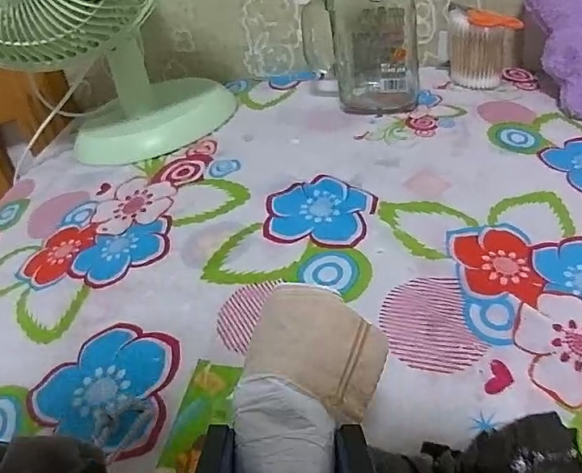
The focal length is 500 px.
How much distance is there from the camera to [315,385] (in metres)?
0.111

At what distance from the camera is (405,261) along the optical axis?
278 millimetres

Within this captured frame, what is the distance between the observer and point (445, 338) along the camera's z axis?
0.755ft

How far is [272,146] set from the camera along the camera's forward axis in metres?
0.417

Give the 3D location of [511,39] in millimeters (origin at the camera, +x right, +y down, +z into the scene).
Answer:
(250, -236, 507)

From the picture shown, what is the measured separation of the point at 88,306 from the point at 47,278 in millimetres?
59

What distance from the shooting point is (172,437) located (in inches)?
6.99

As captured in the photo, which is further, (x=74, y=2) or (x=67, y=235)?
(x=67, y=235)

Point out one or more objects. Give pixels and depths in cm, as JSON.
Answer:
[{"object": "grey-and-beige sock roll", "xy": [299, 408], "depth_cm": 10.6}]

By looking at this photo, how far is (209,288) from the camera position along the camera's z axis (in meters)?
0.283

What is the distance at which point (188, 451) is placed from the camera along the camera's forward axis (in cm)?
17.0

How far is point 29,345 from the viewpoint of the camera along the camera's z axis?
0.877 feet

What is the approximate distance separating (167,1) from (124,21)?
0.197 metres

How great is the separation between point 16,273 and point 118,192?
109 mm

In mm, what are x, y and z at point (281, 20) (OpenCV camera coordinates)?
(-10, -248, 533)

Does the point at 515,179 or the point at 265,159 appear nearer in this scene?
the point at 515,179

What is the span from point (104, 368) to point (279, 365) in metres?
0.167

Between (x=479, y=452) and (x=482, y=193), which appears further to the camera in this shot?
(x=482, y=193)
